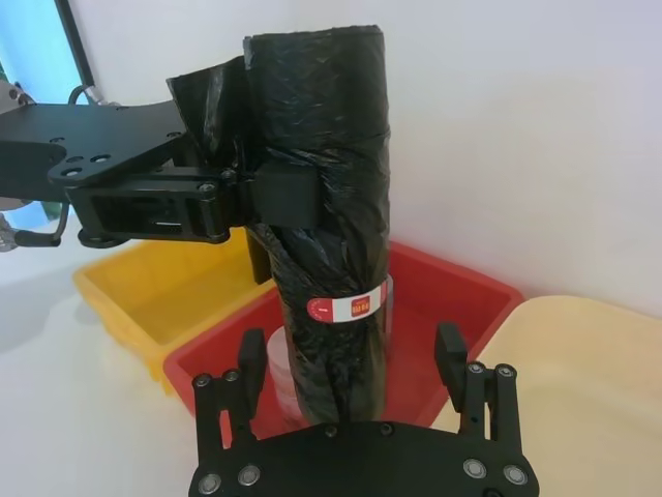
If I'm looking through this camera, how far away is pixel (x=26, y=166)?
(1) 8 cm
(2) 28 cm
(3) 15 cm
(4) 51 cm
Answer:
3
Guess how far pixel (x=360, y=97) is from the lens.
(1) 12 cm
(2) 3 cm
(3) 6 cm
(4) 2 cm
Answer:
1
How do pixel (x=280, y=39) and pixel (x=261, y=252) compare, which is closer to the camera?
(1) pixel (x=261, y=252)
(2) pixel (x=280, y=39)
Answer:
2
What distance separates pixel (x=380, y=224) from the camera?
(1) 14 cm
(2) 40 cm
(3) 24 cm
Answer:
1
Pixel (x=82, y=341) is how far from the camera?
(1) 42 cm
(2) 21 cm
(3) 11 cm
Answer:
1
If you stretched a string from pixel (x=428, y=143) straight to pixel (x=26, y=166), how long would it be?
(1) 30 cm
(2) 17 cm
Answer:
1
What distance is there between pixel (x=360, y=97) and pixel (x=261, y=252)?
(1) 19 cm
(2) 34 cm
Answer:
2
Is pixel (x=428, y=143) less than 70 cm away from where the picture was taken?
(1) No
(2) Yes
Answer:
2
